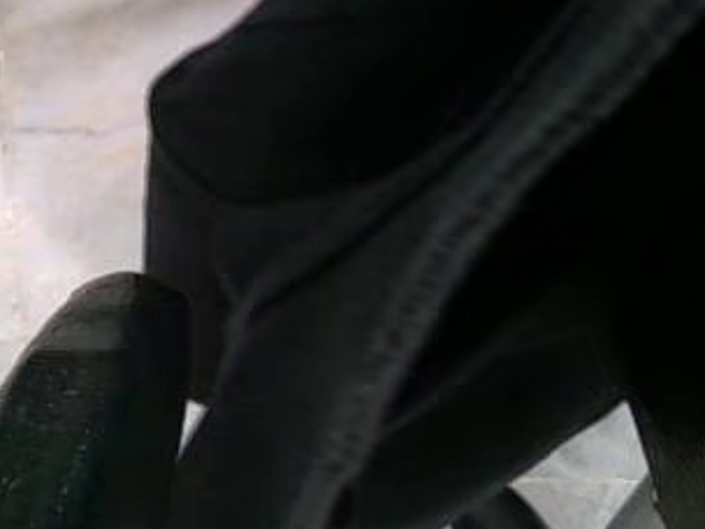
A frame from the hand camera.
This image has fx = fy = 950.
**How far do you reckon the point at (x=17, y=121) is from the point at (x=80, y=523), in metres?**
Somewhere around 0.806 m.

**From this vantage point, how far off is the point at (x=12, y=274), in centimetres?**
74.9 cm from the camera.

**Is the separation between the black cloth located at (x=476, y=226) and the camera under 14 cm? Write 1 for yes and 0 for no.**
1

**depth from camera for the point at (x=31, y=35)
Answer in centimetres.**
83.8 cm from the camera.

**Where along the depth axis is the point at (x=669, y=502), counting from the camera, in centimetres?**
Approximately 8.8 cm.

